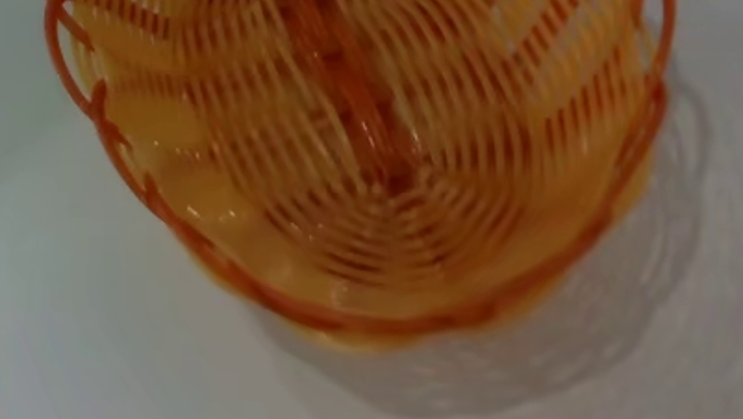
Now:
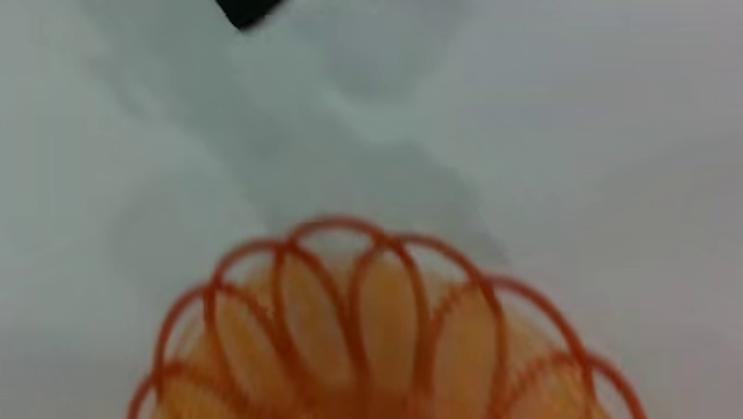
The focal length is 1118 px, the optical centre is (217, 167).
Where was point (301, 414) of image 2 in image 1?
out of view
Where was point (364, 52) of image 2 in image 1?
out of view
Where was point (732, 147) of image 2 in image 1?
out of view
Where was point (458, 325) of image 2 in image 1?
out of view
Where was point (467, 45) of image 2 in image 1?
out of view
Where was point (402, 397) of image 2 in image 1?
out of view
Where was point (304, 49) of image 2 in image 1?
out of view
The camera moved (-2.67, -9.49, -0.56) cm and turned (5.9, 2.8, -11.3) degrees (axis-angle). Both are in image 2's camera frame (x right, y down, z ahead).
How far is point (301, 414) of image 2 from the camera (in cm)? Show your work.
Match in image 1: out of view, so can't triangulate
Depth by eye ≈ 32.9 cm
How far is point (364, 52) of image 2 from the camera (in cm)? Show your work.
Match in image 1: out of view, so can't triangulate
Depth by eye ≈ 49.9 cm
